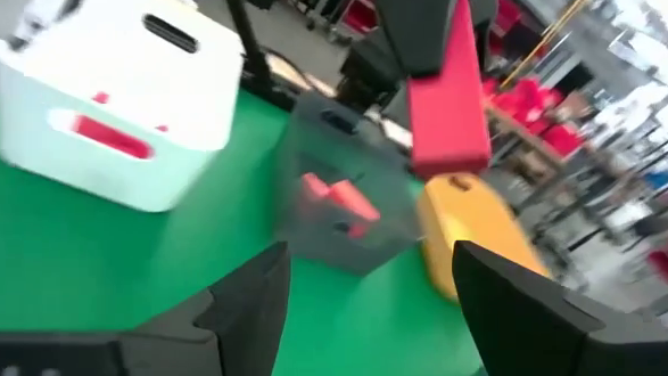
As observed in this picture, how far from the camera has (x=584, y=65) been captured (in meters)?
4.02

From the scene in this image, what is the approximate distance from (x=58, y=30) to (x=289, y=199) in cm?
21.4

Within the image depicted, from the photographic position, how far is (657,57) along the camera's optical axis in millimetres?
3745

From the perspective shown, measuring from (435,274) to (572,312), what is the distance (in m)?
0.40

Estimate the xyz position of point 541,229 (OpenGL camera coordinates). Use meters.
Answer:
(1.880, -0.377, -3.308)

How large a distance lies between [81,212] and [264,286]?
229 millimetres

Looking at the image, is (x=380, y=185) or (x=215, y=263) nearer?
(x=215, y=263)

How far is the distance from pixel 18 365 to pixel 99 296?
218 mm

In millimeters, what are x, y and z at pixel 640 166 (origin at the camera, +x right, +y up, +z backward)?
(2701, 186, -3203)

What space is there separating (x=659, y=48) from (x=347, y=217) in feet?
16.31

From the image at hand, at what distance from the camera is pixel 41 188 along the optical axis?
238 millimetres

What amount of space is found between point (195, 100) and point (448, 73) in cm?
30.3

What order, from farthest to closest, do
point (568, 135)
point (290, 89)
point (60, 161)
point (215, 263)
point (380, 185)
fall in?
point (568, 135) → point (290, 89) → point (380, 185) → point (215, 263) → point (60, 161)

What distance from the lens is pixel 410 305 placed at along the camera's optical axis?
0.39 metres

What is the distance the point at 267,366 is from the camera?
0.08m

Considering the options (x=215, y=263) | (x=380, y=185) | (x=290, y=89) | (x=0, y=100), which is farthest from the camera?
(x=290, y=89)

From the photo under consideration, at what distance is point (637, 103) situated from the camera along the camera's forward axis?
8.775ft

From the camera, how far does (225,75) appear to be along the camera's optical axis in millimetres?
347

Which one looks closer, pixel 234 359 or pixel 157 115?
pixel 234 359

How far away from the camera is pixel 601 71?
3961 millimetres

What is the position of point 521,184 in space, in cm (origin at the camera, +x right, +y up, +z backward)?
(180.3, 3.8, -351.2)

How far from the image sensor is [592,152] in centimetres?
287.7

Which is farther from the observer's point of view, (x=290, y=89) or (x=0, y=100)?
(x=290, y=89)
